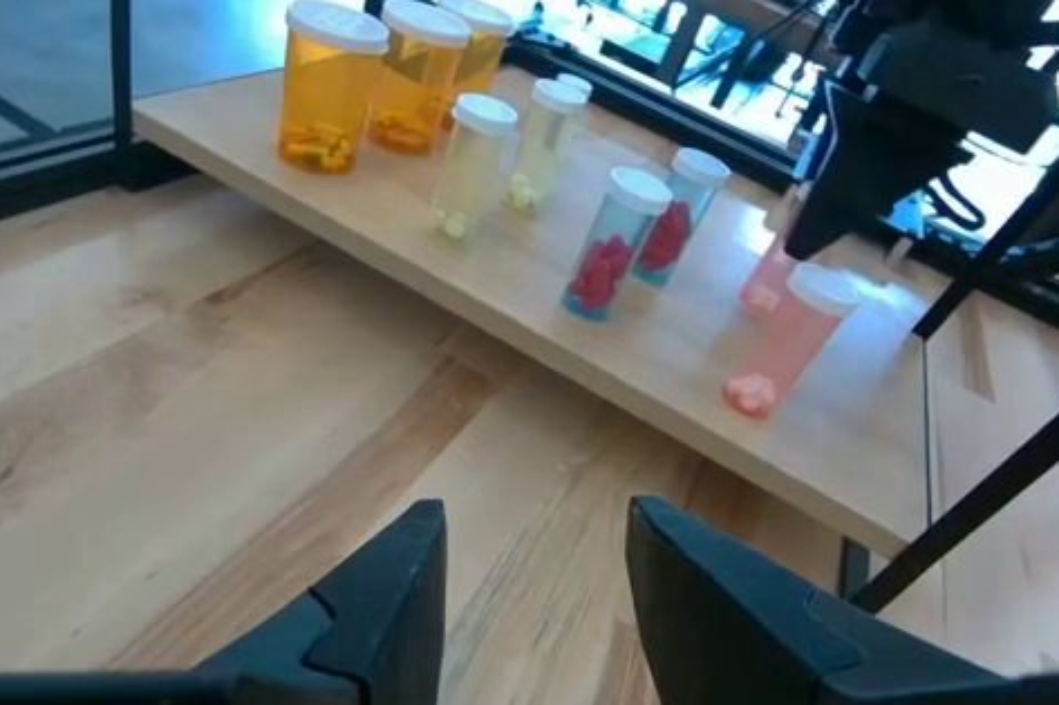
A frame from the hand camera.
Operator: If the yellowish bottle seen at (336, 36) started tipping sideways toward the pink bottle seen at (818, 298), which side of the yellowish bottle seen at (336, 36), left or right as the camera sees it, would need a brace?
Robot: right
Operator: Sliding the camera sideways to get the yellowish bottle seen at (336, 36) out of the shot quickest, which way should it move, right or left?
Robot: right
